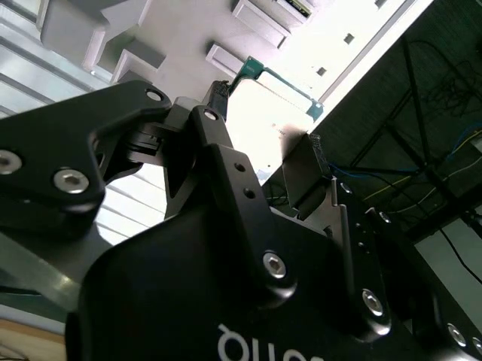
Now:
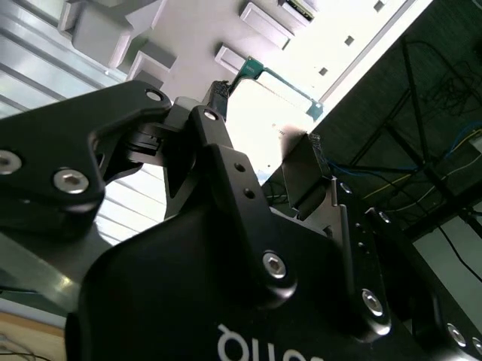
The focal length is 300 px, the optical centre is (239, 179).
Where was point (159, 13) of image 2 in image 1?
[146, 10]
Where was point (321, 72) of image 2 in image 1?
[319, 72]
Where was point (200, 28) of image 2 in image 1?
[190, 25]
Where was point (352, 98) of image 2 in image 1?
[352, 99]
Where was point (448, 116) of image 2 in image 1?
[450, 117]
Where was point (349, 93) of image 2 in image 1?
[349, 93]
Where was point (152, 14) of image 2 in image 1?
[138, 10]
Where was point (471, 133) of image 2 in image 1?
[473, 134]
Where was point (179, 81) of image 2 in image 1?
[169, 82]
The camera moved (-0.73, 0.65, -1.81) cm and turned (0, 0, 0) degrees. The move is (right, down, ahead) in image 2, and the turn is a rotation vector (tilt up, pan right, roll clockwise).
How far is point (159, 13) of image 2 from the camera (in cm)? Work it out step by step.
Same point in image 1: (146, 10)
Lens distortion: small
Corrected for the turn = (146, 10) rotated by (0, 0, 0) degrees = (146, 10)
Shift in x = 146 - 159 = -13 px
Pixels from centre = 146 - 239 = -93 px
Depth = (focal length · move right - pixels from centre · move ahead) / shift = (300 · (-0.73) - (-93) · (-1.81)) / (-13) = (-219 - 168.33) / (-13) = -387.33 / (-13) = 29.8 cm
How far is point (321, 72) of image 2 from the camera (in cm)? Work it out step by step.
Same point in image 1: (319, 72)
Lens distortion: small
Corrected for the turn = (319, 72) rotated by (0, 0, 0) degrees = (319, 72)
Shift in x = 319 - 321 = -2 px, too small to triangulate
Depth ≈ 33.6 cm
